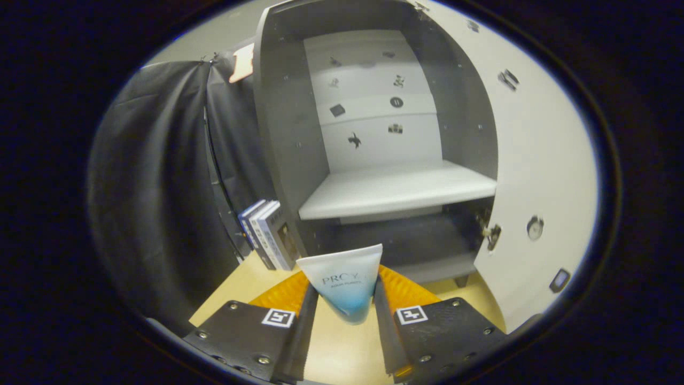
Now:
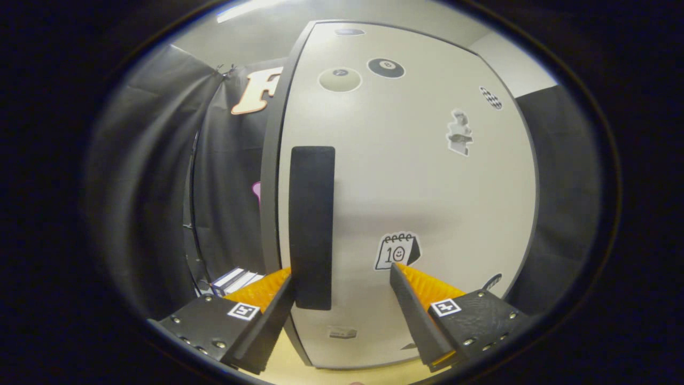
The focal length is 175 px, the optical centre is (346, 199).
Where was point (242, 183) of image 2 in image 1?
[254, 130]
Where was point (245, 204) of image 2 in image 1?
[260, 146]
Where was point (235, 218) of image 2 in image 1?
[255, 162]
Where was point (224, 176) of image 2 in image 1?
[237, 129]
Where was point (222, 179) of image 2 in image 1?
[236, 133]
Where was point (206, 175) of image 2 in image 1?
[221, 135]
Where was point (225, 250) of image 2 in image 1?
[252, 192]
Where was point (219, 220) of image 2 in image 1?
[241, 169]
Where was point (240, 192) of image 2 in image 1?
[255, 138]
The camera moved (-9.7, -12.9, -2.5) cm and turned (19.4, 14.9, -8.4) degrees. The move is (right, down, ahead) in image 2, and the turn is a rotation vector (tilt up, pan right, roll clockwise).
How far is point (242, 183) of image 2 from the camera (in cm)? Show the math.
In image 1: (254, 130)
Lens distortion: too large to triangulate
Depth ≈ 62.9 cm
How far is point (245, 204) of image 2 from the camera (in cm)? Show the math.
In image 1: (260, 146)
Lens distortion: too large to triangulate
Depth ≈ 63.0 cm
